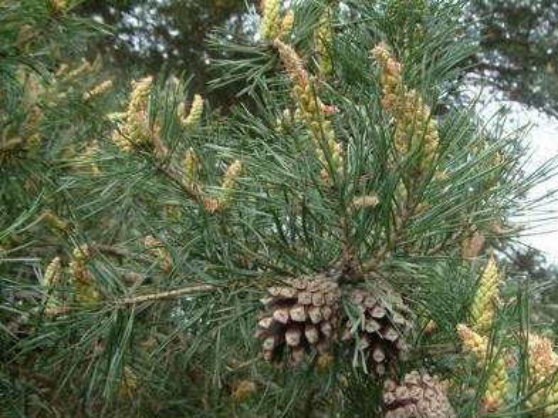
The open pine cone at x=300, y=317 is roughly 0.040 metres across.
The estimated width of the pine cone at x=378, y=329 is 0.032 metres.
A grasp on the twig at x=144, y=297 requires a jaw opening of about 0.004 metres.
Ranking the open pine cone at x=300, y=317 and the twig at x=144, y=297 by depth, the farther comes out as the twig.
